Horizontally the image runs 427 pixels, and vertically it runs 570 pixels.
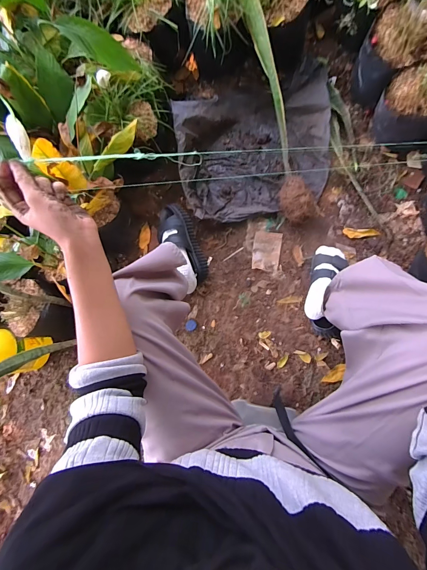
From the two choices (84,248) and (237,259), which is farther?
(237,259)

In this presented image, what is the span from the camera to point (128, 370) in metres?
0.37

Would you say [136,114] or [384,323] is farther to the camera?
[136,114]

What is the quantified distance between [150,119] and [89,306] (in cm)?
59.3

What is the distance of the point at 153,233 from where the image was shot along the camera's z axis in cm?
91.4

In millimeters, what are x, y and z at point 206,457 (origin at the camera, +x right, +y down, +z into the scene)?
(-7, 188, 317)

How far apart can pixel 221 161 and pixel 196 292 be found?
396 millimetres

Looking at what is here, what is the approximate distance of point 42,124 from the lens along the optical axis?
0.69 m

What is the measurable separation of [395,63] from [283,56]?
269 mm

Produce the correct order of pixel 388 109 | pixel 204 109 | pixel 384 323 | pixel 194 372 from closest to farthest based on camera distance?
1. pixel 384 323
2. pixel 194 372
3. pixel 388 109
4. pixel 204 109

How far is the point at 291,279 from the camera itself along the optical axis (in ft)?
2.62

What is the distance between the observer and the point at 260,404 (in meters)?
0.71

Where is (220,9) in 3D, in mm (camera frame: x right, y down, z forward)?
(15, -645, 683)

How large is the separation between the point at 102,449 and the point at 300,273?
2.121 ft

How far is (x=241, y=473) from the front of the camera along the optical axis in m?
0.30

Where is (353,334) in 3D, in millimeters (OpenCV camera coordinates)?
(228, 80, 476)

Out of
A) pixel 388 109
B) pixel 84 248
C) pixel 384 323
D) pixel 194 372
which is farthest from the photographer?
pixel 388 109

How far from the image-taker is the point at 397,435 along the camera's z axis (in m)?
0.37

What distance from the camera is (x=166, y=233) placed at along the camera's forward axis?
0.80 metres

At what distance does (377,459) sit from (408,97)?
731 mm

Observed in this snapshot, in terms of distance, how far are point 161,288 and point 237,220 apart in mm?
401

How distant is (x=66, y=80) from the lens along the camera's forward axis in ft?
2.22

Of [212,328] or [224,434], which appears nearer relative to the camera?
[224,434]
